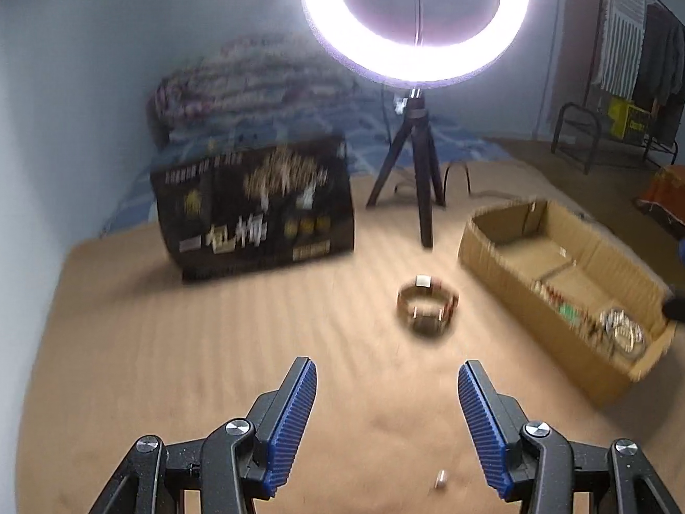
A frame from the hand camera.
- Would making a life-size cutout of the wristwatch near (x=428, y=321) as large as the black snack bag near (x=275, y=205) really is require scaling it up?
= yes
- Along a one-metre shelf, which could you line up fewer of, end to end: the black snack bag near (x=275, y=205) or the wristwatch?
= the black snack bag
